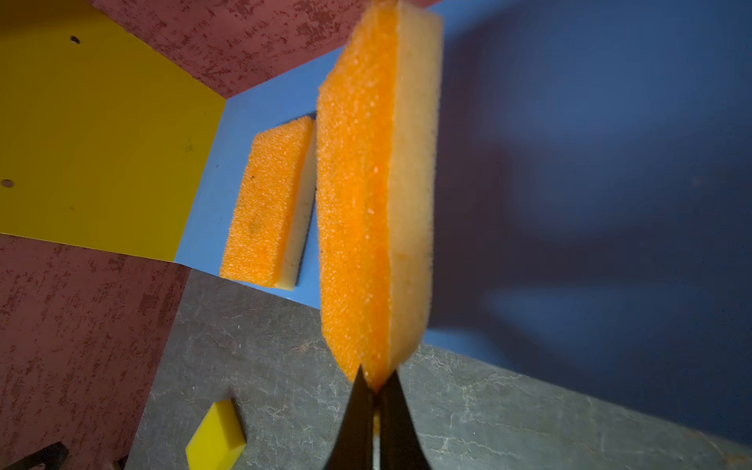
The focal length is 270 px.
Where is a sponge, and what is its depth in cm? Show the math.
Location: (278, 187)
Opposite edges: (256, 284), (293, 120)
Span in the image = sqrt((293 - 256)**2 + (284 - 120)**2) = 168 px
Actual span ~ 11.4 cm
Distance from the camera = focal length * actual span / span in the image = 270 * 11.4 / 168 = 18.3 cm
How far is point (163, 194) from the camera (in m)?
0.292
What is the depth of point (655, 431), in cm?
17.2
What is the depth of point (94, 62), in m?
0.244
